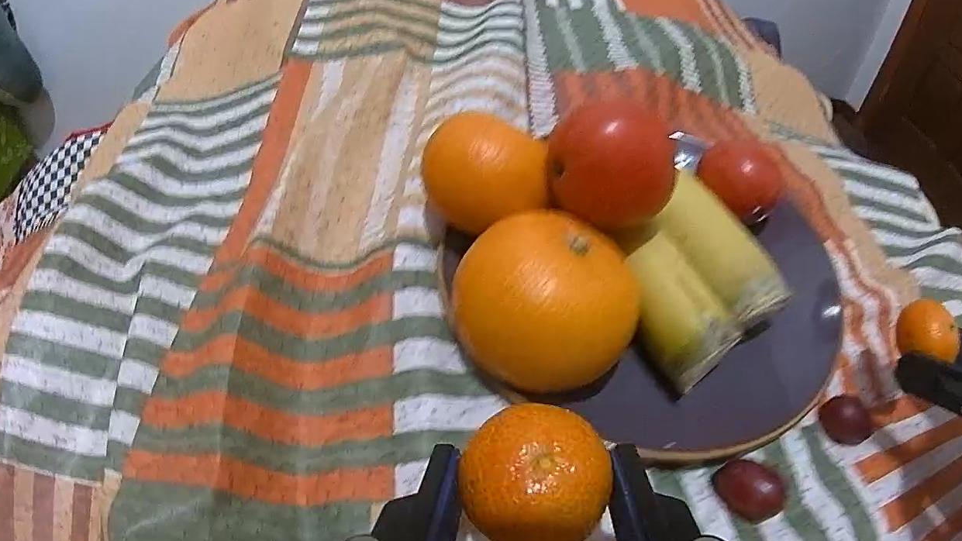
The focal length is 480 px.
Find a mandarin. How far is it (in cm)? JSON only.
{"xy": [534, 478], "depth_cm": 10.0}
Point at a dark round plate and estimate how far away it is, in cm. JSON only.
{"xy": [808, 348], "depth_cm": 19.3}
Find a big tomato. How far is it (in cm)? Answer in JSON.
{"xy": [612, 162], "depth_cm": 15.3}
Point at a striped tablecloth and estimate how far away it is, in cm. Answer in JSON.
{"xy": [242, 318], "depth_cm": 16.7}
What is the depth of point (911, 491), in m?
0.155
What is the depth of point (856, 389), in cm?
19.3
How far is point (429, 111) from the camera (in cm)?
27.2
